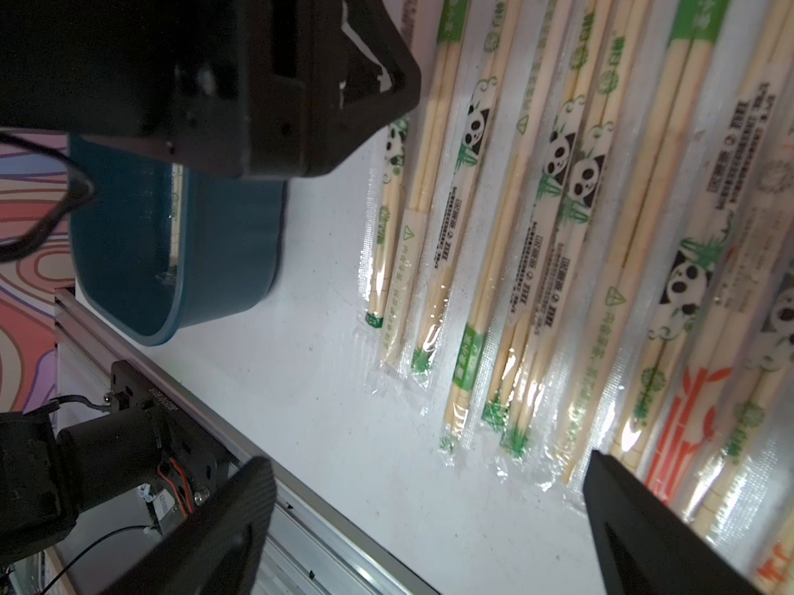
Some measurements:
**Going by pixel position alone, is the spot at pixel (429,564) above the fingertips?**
No.

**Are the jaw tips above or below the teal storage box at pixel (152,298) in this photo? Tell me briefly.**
The jaw tips appear below the teal storage box at pixel (152,298) in the photo.

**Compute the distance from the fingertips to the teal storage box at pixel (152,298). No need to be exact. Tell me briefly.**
26 cm in a straight line.

